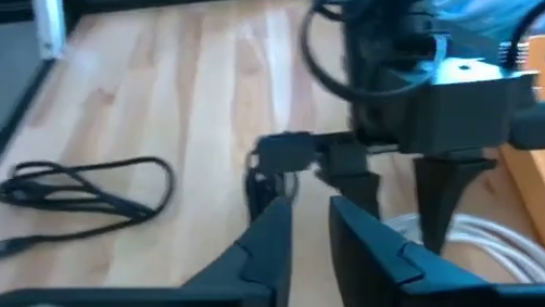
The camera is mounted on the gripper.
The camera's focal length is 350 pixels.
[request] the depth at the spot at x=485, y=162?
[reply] approx. 20.3 cm
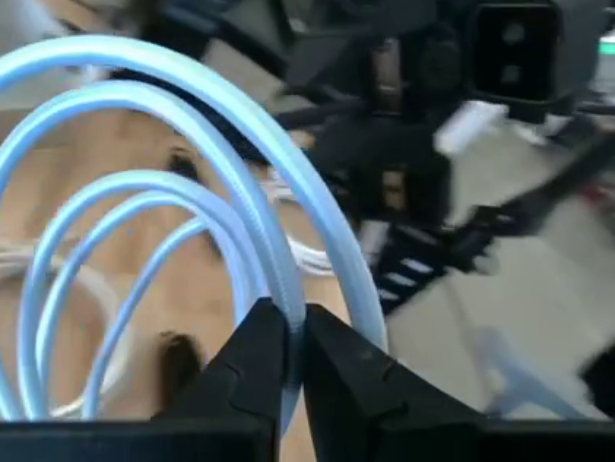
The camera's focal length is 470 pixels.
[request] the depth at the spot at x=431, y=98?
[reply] approx. 24.9 cm
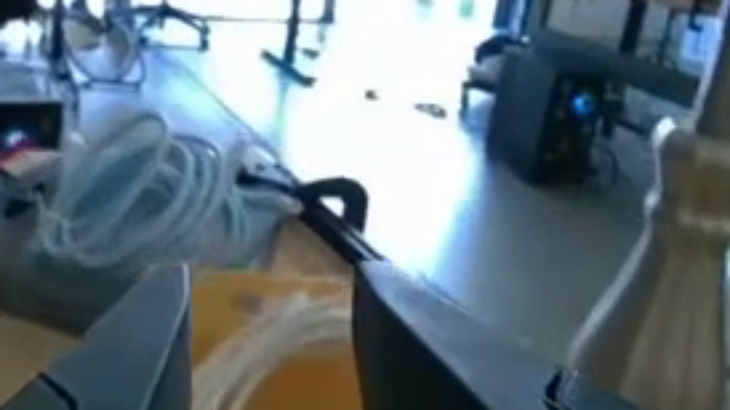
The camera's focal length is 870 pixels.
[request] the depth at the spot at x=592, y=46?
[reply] approx. 375.6 cm
